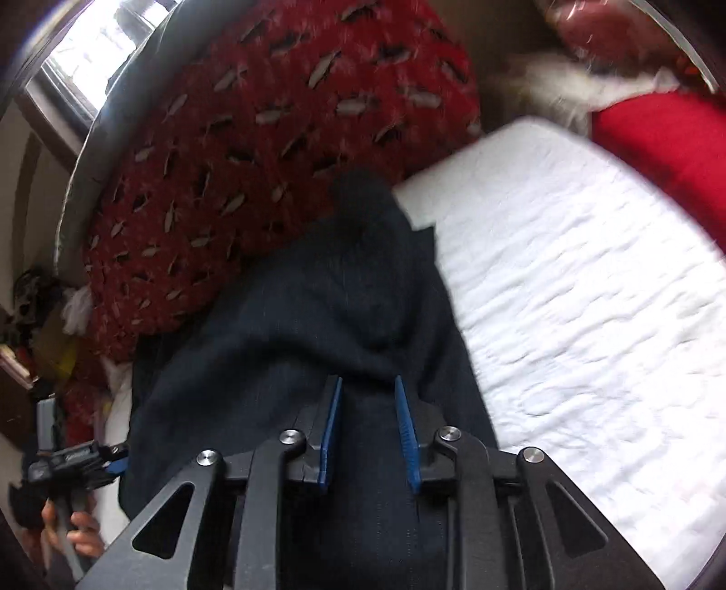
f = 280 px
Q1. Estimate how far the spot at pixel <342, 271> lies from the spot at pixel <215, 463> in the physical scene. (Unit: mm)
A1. Roughly 142 mm

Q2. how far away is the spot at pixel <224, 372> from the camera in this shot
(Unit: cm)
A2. Roughly 14.9 cm

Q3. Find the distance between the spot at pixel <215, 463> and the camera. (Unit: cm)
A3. Roughly 6.3 cm

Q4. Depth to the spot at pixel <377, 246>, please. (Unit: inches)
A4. Roughly 7.2 in

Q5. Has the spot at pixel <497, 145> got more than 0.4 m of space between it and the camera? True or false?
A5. False

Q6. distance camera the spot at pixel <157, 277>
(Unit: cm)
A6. Roughly 36.5 cm

